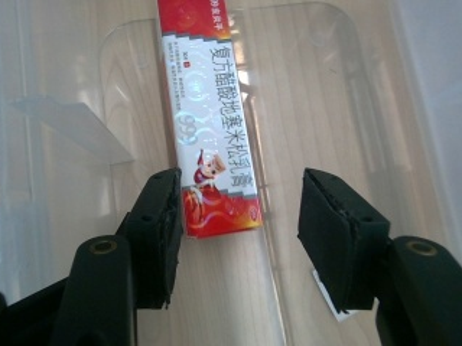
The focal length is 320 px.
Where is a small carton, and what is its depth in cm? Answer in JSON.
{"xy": [223, 212], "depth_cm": 16.4}
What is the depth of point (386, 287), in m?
0.069
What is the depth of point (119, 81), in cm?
20.0
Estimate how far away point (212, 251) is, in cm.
18.8
